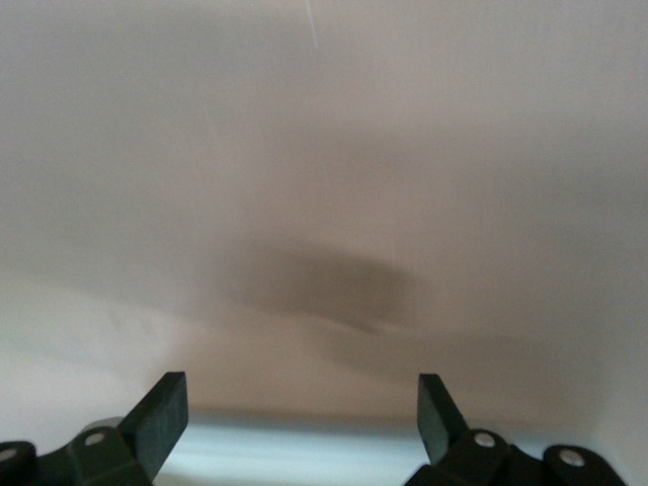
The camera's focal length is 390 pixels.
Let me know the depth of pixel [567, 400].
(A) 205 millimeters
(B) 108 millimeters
A

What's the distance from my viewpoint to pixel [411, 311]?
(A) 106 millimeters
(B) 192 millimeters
B

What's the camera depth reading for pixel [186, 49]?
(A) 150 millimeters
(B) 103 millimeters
A

